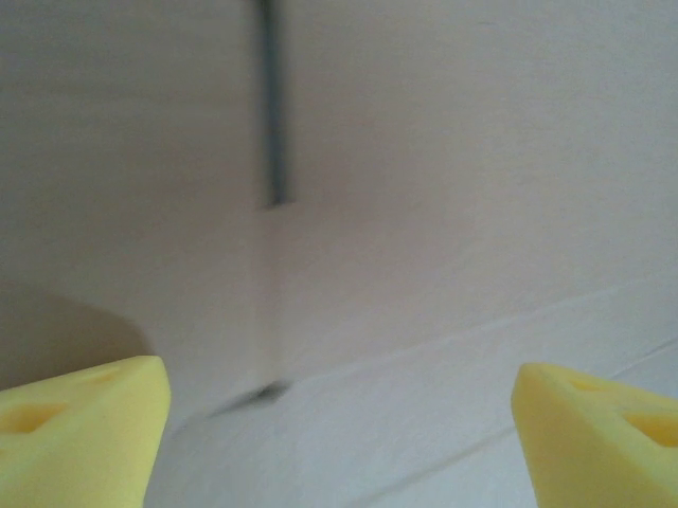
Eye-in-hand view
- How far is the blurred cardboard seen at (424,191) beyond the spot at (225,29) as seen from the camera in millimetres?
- 65 mm.
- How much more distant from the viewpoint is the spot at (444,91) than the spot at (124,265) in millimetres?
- 74 mm.
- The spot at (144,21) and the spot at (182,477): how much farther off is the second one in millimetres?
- 23 mm.
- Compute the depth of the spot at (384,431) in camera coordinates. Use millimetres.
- 183 mm.
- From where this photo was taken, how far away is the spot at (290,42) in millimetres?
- 127 mm.
